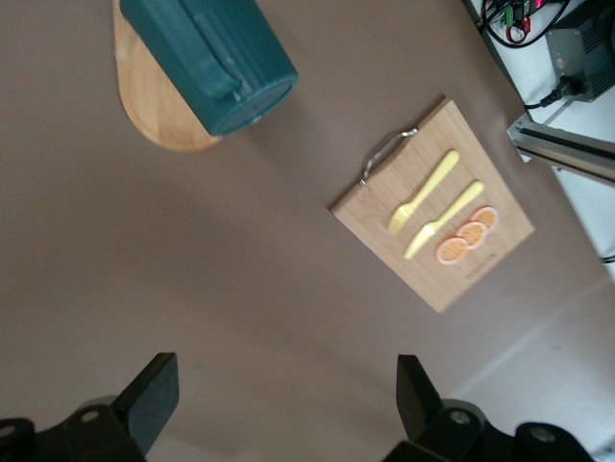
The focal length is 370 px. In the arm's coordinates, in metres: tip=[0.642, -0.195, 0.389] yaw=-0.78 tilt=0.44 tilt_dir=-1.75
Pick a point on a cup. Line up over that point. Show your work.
Cup: pixel (207, 58)
Spot straight below the gripper: (226, 160)
Error right in the image ≈ -0.016 m
Error up in the image ≈ 0.127 m
Image right, in the arm's axes = (cos(yaw), sin(yaw)) = (cos(-0.78), sin(-0.78)) = (0.711, -0.703)
Image up, in the arm's axes = (-sin(yaw), cos(yaw)) = (0.703, 0.711)
Move = error right × image right + error up × image up = -0.016 × (0.711, -0.703) + 0.127 × (0.703, 0.711) = (0.078, 0.102) m
New position = tip + move = (0.642, -0.195) + (0.078, 0.102) = (0.720, -0.093) m
Distance to move = √(0.078² + 0.102²) = 0.128 m
Lined up to begin with (within 0.02 m)? 0.128 ≥ 0.02, so no
